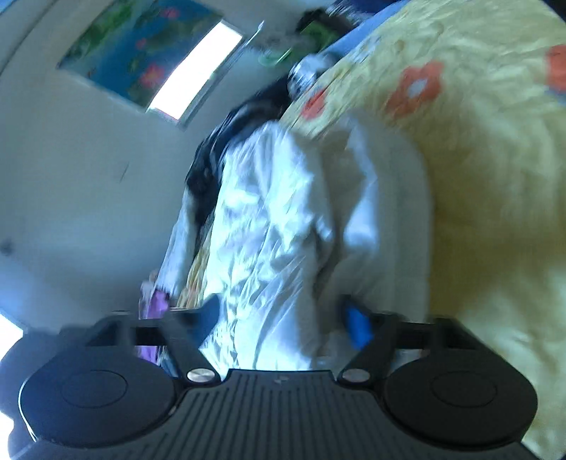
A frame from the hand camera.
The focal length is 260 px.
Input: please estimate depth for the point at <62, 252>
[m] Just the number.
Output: 1.751
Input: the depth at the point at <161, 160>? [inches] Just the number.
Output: 77.4
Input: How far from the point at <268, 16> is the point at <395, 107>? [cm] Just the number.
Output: 262.8
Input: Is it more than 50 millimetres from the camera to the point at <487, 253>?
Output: Yes.
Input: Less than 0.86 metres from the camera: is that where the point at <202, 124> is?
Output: No.
